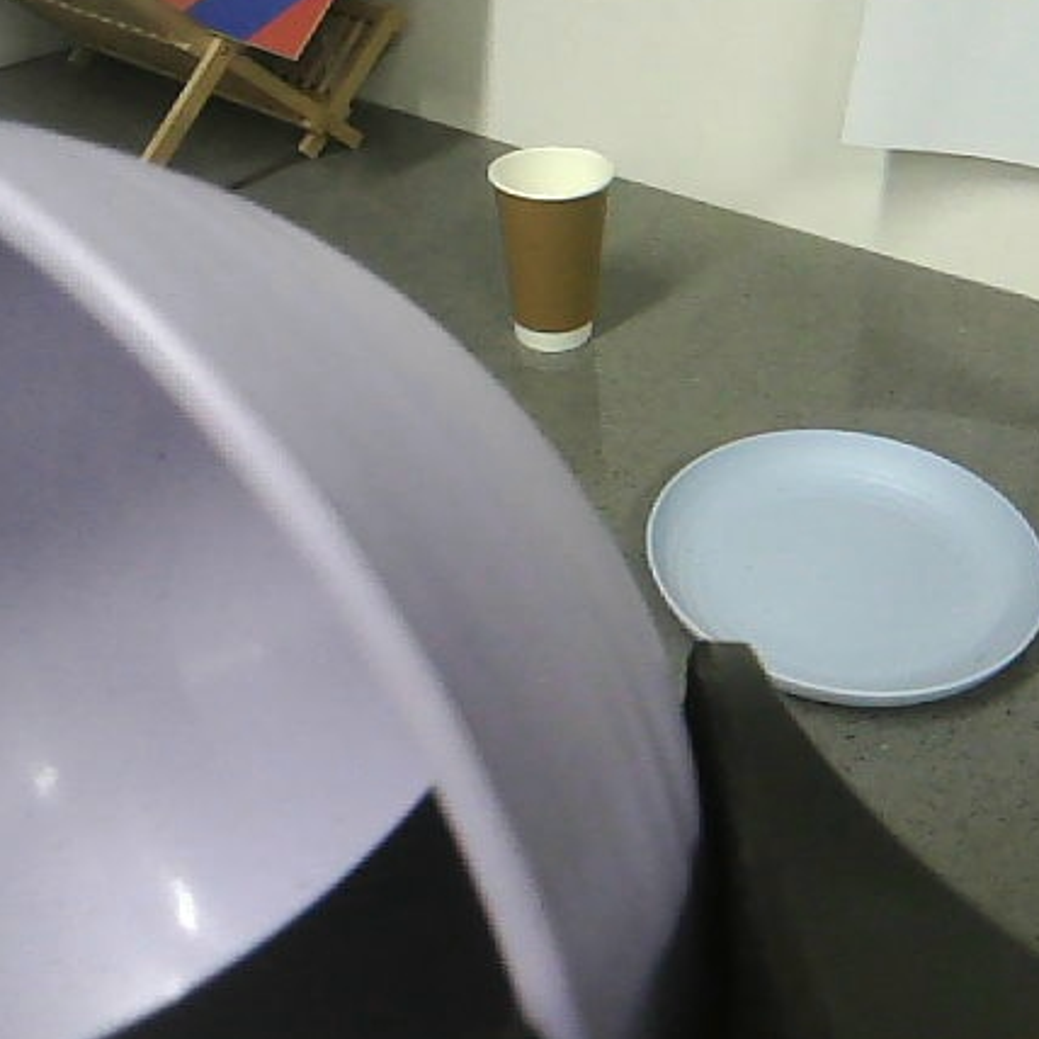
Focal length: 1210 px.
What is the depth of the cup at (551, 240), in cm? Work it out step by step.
Physical span ≈ 14.7 cm
Endpoints: (551, 146), (551, 350)
Apparent span = 350 − 146 = 204 px
Distance from the camera = focal length × physical span / apparent span = 1210 × 14.7 / 204 = 87.2 cm
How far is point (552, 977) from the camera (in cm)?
6.8
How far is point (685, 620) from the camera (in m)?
0.61
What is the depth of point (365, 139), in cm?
121.5
